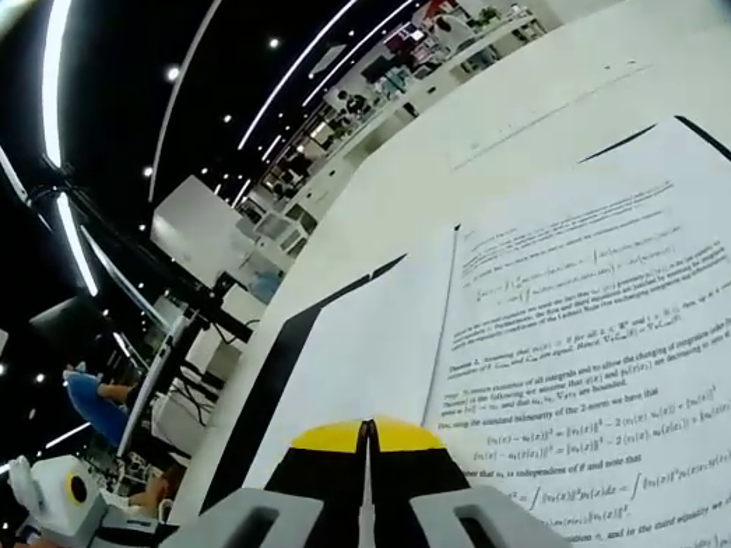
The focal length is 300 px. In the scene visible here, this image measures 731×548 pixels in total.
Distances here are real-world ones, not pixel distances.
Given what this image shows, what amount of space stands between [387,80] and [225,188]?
3.575 m

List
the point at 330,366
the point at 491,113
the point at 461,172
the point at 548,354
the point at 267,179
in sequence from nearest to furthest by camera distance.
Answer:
the point at 548,354
the point at 330,366
the point at 461,172
the point at 491,113
the point at 267,179

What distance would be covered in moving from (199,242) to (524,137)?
180.19 inches

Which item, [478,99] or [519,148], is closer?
[519,148]

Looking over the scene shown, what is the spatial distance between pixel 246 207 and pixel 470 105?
5121 millimetres

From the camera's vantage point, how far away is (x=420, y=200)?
325mm

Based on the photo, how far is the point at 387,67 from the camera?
444.6 centimetres

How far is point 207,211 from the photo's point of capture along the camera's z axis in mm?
4173

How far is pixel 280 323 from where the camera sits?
0.430 m

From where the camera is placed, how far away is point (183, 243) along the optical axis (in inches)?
154.64

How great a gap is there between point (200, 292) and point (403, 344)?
1.722 feet

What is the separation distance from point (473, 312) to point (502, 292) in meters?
0.018

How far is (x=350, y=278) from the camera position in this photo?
0.327 m

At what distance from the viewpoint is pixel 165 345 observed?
0.367m

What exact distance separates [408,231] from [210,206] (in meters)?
4.808

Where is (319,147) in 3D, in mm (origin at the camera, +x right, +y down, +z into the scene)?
(-845, -2365, 5110)

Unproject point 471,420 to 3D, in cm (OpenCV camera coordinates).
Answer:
(4.1, 5.6, 9.9)

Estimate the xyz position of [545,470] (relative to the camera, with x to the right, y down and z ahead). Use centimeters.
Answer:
(5.6, 5.9, 6.3)

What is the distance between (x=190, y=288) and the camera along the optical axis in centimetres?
53.4

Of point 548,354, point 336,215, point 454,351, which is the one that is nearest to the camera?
point 548,354

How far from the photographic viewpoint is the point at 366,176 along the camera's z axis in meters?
0.704

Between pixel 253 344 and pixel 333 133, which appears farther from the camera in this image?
pixel 333 133
